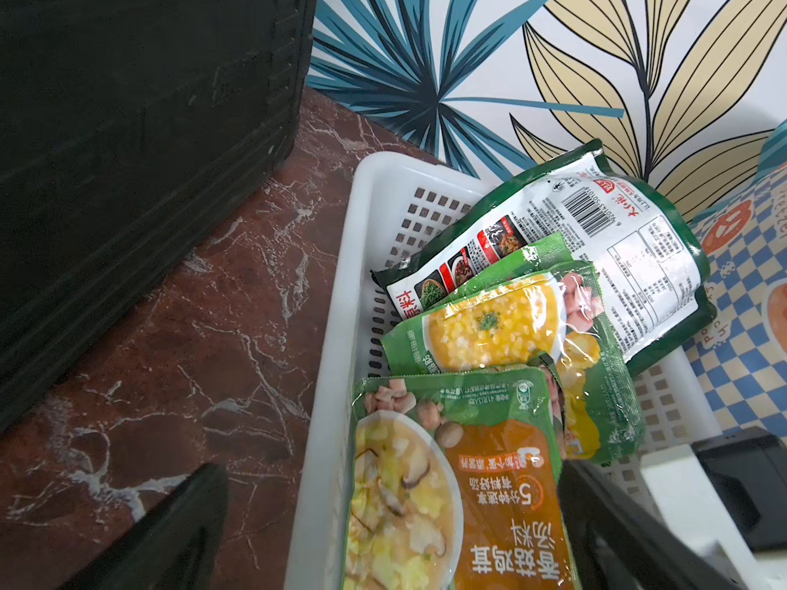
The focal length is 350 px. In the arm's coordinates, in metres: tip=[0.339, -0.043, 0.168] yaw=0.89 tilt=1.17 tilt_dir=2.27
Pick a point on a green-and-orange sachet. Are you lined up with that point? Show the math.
Green-and-orange sachet: pixel (462, 480)
Going straight down, the gripper lands at: (338, 500)
Offset right in the image ≈ 0.084 m
Offset up in the image ≈ 0.018 m
Image right, in the arm's axes = (cos(yaw), sin(yaw)) = (cos(0.89), sin(0.89)) = (0.629, 0.777)
Image up, in the arm's axes = (-sin(yaw), cos(yaw)) = (-0.777, 0.629)
Move = offset right × image right + offset up × image up = 0.084 × (0.629, 0.777) + 0.018 × (-0.777, 0.629) = (0.039, 0.077) m
Goal = tip + move = (0.339, -0.043) + (0.039, 0.077) = (0.378, 0.034) m
Distance to move = √(0.039² + 0.077²) = 0.086 m
Lined up (within 0.02 m)? 0.086 ≥ 0.02, so no
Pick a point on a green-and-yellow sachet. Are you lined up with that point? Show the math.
Green-and-yellow sachet: pixel (487, 324)
Going straight down, the gripper lands at: (338, 500)
Offset right in the image ≈ 0.103 m
Offset up in the image ≈ 0.107 m
Image right, in the arm's axes = (cos(yaw), sin(yaw)) = (cos(0.89), sin(0.89)) = (0.629, 0.777)
Image up, in the arm's axes = (-sin(yaw), cos(yaw)) = (-0.777, 0.629)
Move = offset right × image right + offset up × image up = 0.103 × (0.629, 0.777) + 0.107 × (-0.777, 0.629) = (-0.018, 0.147) m
Goal = tip + move = (0.339, -0.043) + (-0.018, 0.147) = (0.321, 0.104) m
Distance to move = √((-0.018)² + 0.147²) = 0.148 m
Lined up (within 0.02 m)? 0.148 ≥ 0.02, so no
